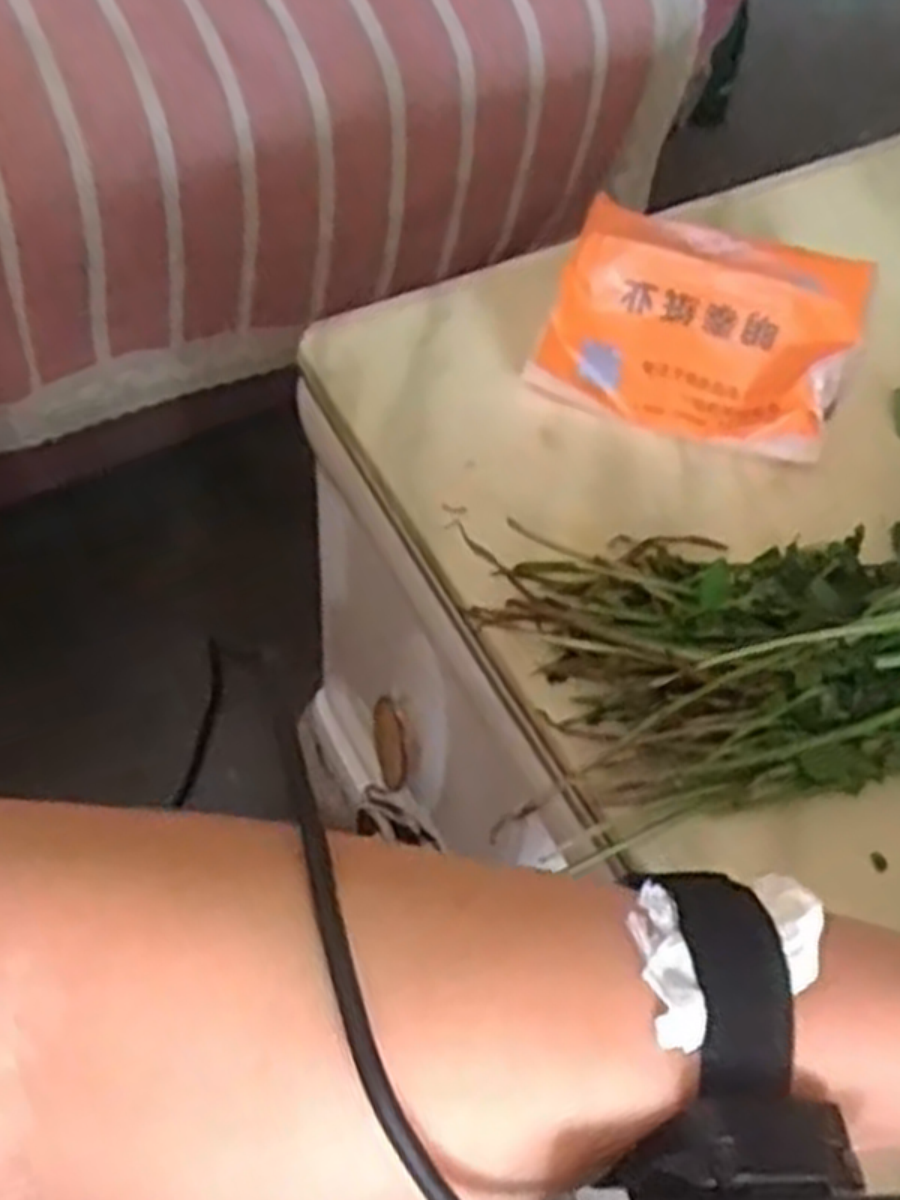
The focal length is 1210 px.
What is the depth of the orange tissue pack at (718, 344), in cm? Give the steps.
Opposite edges: (557, 288), (847, 365)
Actual span ≈ 12.7 cm
Span in the image = √((847 − 557)² + (365 − 288)²) = 300 px
Depth = focal length × actual span ÷ span in the image = 1210 × 12.7 ÷ 300 = 51.2 cm
